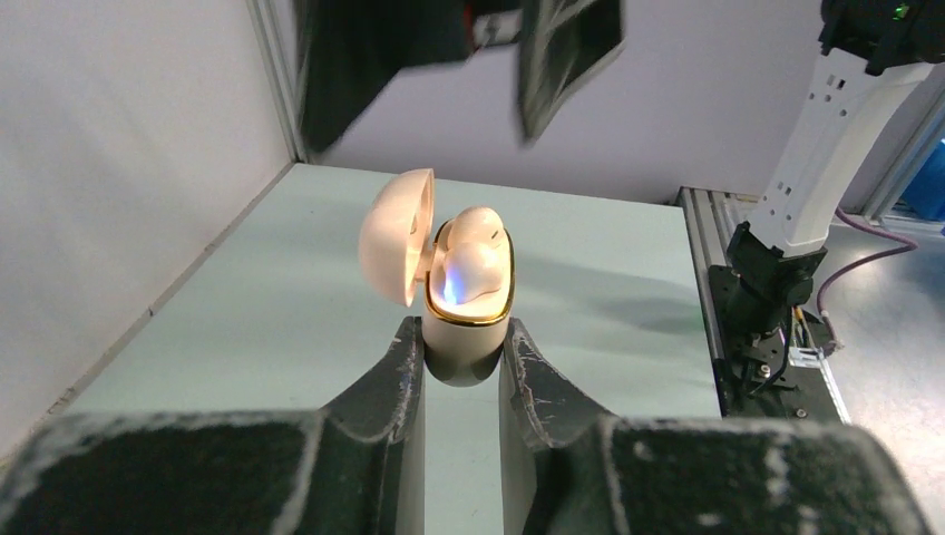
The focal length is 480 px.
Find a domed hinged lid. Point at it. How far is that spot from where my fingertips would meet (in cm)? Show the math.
Where the fingertips would meet: pixel (470, 329), depth ≈ 14.9 cm
Domed hinged lid: pixel (398, 222), depth ≈ 11.3 cm
Forward = object depth − fingertip depth = 11.3 − 14.9 = -3.6 cm
Right of the fingertips ≈ -1.7 cm
Down from the fingertips ≈ -3.0 cm
Total distance = √(forward² + right² + down²) = √((-3.6)² + (-1.7)² + (-3.0)²) = 5.0 cm
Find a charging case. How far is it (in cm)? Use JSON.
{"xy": [398, 255], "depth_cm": 11.1}
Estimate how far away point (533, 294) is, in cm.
65.5
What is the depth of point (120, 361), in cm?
56.9
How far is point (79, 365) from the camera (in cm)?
55.8
